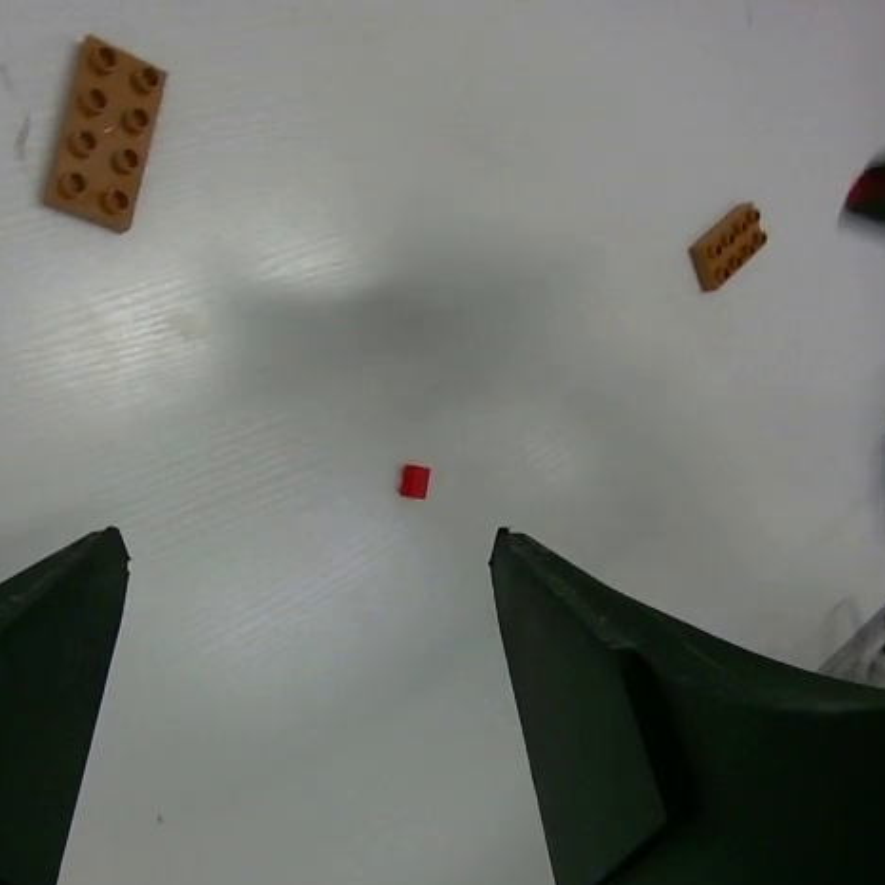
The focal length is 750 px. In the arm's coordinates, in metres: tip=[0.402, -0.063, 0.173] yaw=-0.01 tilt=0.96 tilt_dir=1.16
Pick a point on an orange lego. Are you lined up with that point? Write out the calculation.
Orange lego: pixel (114, 95)
Going straight down, the gripper lands at: (117, 500)
Offset right in the picture ≈ -0.004 m
Offset up in the picture ≈ 0.152 m
Picture right, in the arm's axes = (cos(yaw), sin(yaw)) = (cos(-0.01), sin(-0.01)) = (1.000, -0.010)
Picture up, in the arm's axes = (-sin(yaw), cos(yaw)) = (0.010, 1.000)
Move = offset right · picture right + offset up · picture up = -0.004 · (1.000, -0.010) + 0.152 · (0.010, 1.000) = (-0.002, 0.152) m
New position = tip + move = (0.402, -0.063) + (-0.002, 0.152) = (0.400, 0.089) m
Distance to move = √((-0.002)² + 0.152²) = 0.152 m
Lined up (within 0.02 m)? 0.152 ≥ 0.02, so no
